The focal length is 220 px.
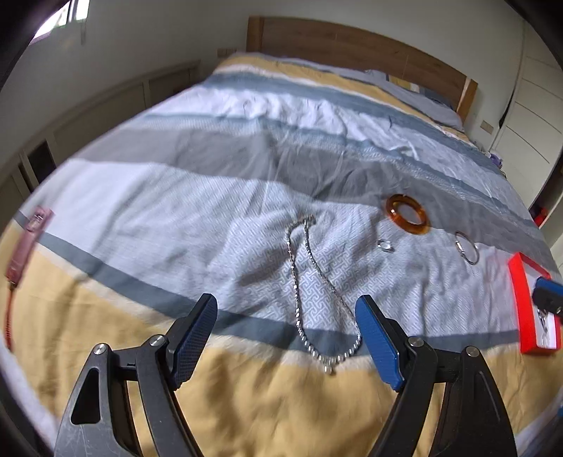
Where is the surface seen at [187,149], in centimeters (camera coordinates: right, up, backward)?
(-17.6, 16.0, -33.5)

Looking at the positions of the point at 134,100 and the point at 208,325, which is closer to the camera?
the point at 208,325

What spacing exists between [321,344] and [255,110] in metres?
0.556

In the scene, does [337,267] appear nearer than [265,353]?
No

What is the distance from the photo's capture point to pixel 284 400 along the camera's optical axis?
0.134 meters

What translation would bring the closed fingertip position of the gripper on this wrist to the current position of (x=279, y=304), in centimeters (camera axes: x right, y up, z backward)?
(-0.6, -2.3, -5.7)

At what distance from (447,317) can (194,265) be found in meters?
0.288

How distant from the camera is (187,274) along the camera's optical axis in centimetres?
19.1

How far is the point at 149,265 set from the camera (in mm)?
188

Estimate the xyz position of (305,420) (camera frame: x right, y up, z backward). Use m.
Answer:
(0.016, -0.140, -0.124)

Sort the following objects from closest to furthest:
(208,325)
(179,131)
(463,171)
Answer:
(208,325)
(179,131)
(463,171)

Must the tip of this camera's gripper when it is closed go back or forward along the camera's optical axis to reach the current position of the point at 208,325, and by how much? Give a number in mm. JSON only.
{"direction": "back", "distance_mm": 35}

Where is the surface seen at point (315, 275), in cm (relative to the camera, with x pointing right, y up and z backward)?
(2.9, -3.5, -21.0)

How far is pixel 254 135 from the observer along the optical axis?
38.4 cm

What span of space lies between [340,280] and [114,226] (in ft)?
0.900

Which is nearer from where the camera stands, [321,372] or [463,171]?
[321,372]

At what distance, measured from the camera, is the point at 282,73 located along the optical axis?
0.921 metres

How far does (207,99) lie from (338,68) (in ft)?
3.118

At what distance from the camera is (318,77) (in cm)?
94.6

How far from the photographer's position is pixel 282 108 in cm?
54.0

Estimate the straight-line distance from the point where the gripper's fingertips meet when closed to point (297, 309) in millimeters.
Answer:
63

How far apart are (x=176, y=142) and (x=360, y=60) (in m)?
1.523

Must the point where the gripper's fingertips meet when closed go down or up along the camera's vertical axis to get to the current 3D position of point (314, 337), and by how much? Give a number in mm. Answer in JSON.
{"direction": "down", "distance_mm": 49}

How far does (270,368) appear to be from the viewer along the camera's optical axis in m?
0.150

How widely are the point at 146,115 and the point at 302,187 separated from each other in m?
0.545

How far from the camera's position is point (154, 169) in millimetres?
288

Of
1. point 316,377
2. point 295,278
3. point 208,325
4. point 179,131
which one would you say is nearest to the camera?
point 208,325
